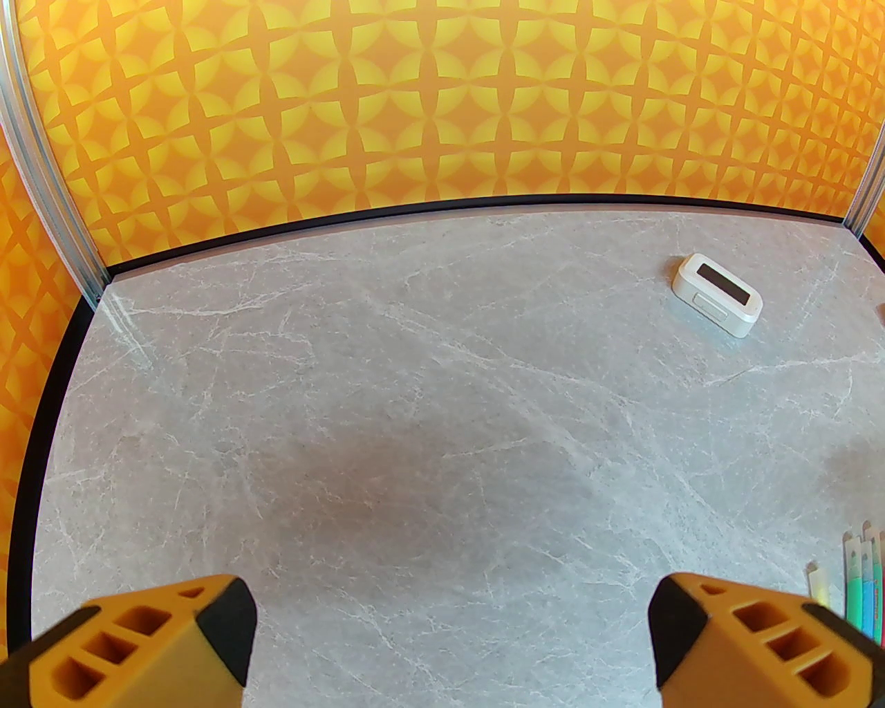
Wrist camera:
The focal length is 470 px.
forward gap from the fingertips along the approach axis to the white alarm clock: 0.281 m
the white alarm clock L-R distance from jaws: Right 0.264 m
